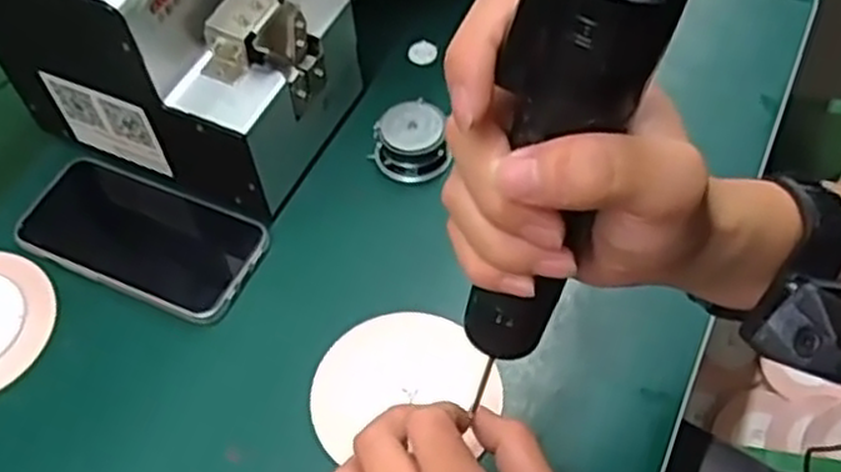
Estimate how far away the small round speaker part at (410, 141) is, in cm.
52.5
